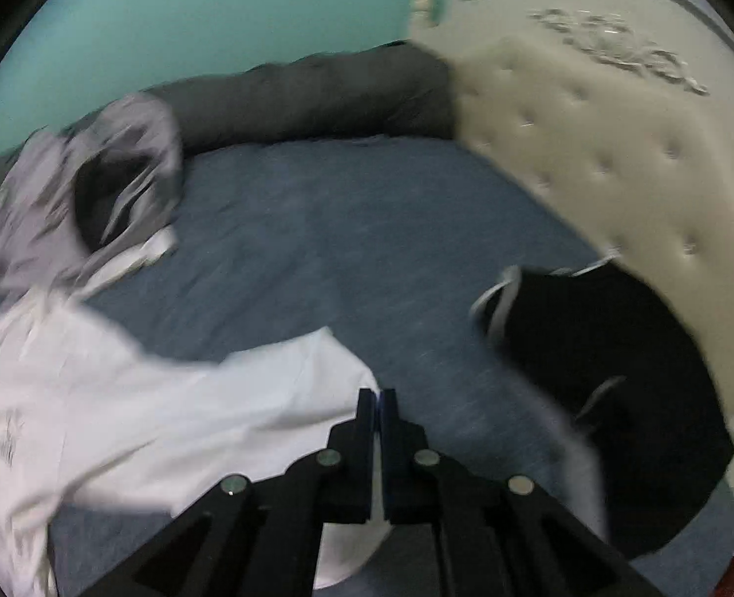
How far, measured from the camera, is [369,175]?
1.699 ft

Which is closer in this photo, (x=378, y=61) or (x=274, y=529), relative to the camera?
(x=274, y=529)

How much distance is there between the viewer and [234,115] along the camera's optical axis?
0.534 meters

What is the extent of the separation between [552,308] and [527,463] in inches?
5.14

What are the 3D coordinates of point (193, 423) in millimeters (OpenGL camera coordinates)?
(-135, -93, -193)

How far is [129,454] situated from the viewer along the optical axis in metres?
0.166

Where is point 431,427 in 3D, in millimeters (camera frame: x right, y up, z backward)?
(51, -101, -220)

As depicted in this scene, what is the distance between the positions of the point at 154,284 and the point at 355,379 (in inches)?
10.85

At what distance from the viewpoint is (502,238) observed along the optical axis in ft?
1.339

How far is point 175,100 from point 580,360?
0.858m

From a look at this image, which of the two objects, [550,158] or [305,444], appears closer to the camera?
[305,444]

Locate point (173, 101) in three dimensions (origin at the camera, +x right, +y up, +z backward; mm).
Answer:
(-454, 473, -494)

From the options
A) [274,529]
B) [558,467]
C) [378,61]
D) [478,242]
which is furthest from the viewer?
[378,61]

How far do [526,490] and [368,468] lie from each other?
0.044 meters

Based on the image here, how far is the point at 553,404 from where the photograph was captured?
200mm

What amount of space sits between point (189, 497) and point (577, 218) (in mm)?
619

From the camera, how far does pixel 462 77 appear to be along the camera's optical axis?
1.867 feet

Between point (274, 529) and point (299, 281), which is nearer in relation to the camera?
point (274, 529)

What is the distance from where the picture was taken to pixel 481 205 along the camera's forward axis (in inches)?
18.40

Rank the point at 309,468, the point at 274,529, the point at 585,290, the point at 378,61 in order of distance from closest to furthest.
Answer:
the point at 274,529 → the point at 309,468 → the point at 585,290 → the point at 378,61

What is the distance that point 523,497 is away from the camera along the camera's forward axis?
0.055m

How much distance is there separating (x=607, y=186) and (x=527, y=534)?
504mm

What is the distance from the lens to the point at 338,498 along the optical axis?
6.3 centimetres
